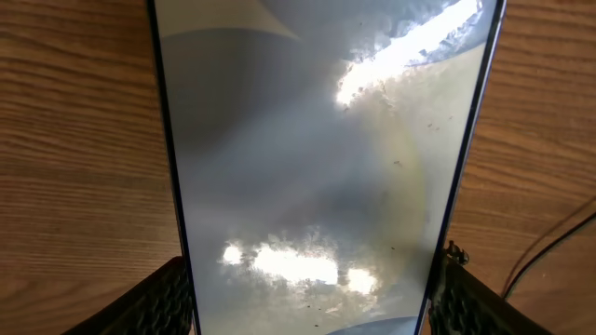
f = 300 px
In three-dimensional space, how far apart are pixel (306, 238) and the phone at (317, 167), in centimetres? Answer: The distance is about 2.2 centimetres.
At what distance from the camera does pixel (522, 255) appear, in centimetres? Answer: Somewhere near 29.3 centimetres.
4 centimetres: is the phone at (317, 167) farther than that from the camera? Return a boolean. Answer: true
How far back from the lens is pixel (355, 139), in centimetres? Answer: Close to 7.8 centimetres.
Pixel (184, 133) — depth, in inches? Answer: Depth: 3.0 inches.
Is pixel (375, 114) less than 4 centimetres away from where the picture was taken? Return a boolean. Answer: false
